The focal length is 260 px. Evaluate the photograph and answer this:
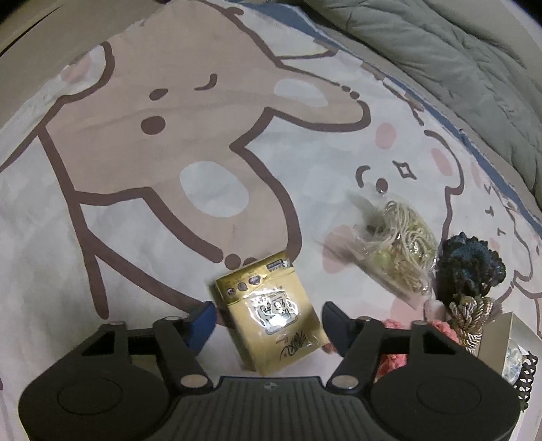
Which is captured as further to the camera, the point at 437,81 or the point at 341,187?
the point at 437,81

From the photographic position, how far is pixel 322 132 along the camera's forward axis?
0.27 meters

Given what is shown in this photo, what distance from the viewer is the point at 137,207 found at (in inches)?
7.23

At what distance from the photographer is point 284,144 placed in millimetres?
245

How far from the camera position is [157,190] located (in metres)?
0.19

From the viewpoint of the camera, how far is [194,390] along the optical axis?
54 millimetres

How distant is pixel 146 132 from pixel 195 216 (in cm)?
10.2

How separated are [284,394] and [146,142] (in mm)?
227

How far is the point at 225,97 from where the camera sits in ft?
0.83

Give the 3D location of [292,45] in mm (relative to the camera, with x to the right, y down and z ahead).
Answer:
(31, -254, 307)

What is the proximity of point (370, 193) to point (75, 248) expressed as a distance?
10.81 inches

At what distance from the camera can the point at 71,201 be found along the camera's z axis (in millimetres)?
168

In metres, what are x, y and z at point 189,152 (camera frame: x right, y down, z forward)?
(-0.072, -0.062, 0.217)

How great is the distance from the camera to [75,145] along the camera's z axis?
0.608 ft

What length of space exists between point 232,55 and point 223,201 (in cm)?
21.4

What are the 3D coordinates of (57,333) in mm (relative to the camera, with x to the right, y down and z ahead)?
(-167, 81, 131)

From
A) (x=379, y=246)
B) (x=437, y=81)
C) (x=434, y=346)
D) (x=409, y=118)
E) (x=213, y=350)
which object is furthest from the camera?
(x=437, y=81)

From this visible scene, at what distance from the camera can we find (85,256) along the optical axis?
0.16 metres

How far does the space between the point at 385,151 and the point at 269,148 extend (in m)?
0.14

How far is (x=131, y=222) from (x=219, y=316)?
0.324 ft

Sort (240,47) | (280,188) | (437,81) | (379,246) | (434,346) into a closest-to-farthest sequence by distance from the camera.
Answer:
(434,346)
(379,246)
(280,188)
(240,47)
(437,81)

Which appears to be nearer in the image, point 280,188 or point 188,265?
point 188,265
